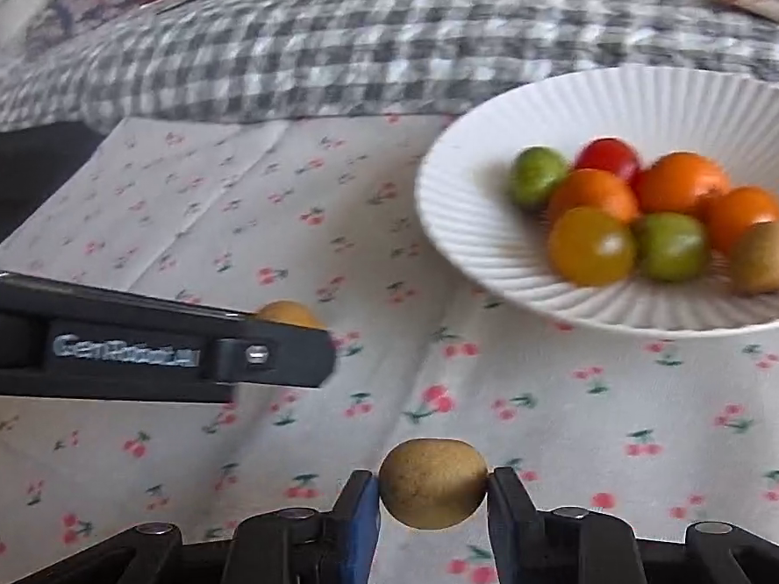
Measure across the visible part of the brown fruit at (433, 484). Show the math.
True size ≈ 1.9 cm
Opposite edges: (433, 438), (433, 529)
Size in the image = 529 - 438 = 91 px
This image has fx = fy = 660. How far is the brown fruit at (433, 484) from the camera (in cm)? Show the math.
Depth = focal length * true size / size in the image = 660 * 1.9 / 91 = 13.8 cm
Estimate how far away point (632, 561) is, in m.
0.080
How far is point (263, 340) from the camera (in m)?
0.170
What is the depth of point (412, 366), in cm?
25.7
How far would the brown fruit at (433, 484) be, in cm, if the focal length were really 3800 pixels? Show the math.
Depth = focal length * true size / size in the image = 3800 * 1.9 / 91 = 79.3 cm
